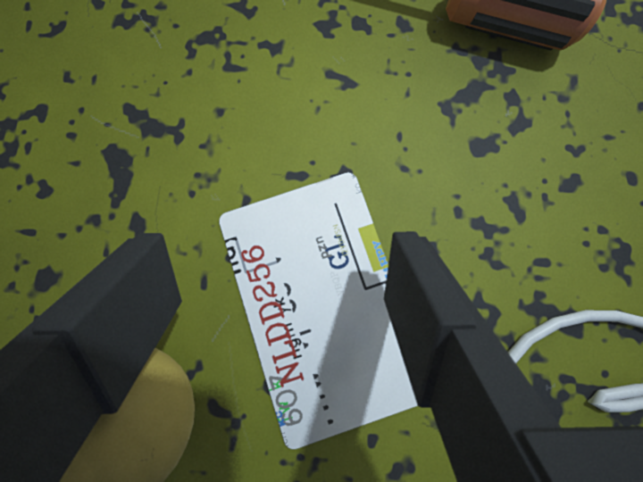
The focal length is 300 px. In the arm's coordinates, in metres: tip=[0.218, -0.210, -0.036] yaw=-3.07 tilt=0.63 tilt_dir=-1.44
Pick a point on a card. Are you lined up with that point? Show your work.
Card: pixel (319, 309)
Spot straight below the gripper: (288, 270)
Offset right in the image: about 0.011 m
Offset up in the image: about -0.014 m
Image right, in the arm's axes = (cos(yaw), sin(yaw)) = (cos(-3.07), sin(-3.07)) = (-0.997, -0.072)
Image up, in the arm's axes = (-sin(yaw), cos(yaw)) = (0.072, -0.997)
Move = offset right * image right + offset up * image up = 0.011 * (-0.997, -0.072) + (-0.014) * (0.072, -0.997) = (-0.012, 0.013) m
Target = tip + move = (0.218, -0.210) + (-0.012, 0.013) = (0.206, -0.197) m
Length of the move = sqrt((-0.012)^2 + 0.013^2) = 0.018 m
Lined up (within 0.02 m)? 0.018 < 0.02, so yes
